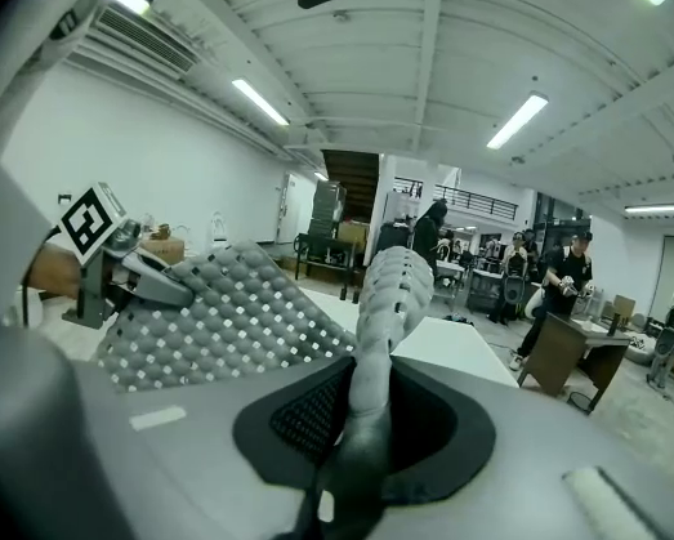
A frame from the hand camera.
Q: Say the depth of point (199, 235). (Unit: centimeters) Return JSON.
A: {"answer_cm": 319.7}
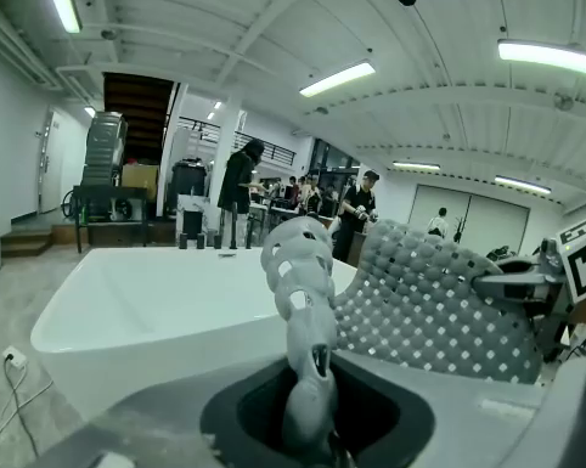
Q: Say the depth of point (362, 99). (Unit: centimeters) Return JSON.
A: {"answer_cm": 237.1}
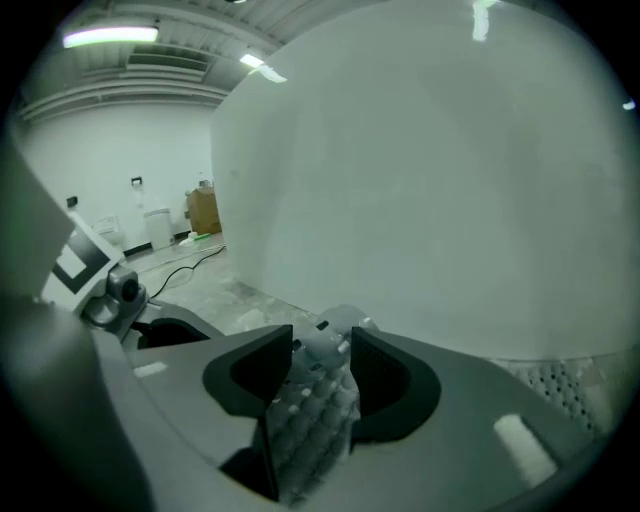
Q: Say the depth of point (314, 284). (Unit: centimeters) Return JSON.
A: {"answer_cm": 29.9}
